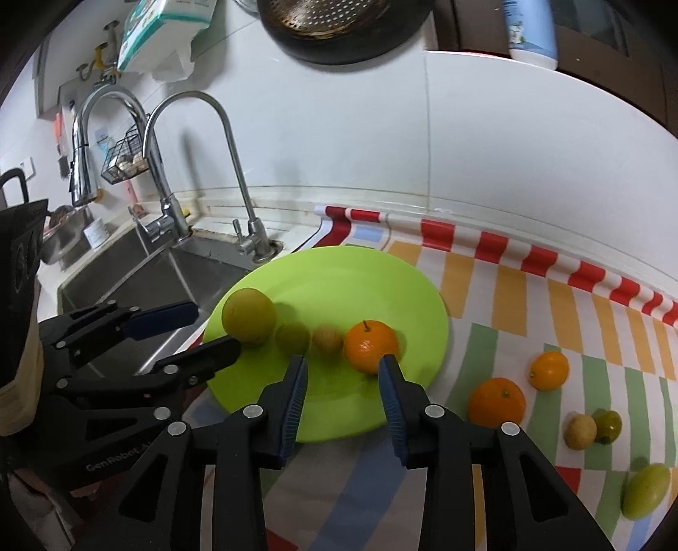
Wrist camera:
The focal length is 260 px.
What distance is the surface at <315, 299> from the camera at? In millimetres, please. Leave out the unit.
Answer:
264
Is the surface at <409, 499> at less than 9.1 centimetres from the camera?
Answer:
No
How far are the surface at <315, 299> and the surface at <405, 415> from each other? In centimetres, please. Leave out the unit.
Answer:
19.5
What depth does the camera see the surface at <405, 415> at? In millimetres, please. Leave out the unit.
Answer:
77
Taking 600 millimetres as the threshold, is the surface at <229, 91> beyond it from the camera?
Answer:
No
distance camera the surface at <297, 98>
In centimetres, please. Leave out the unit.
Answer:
28.5
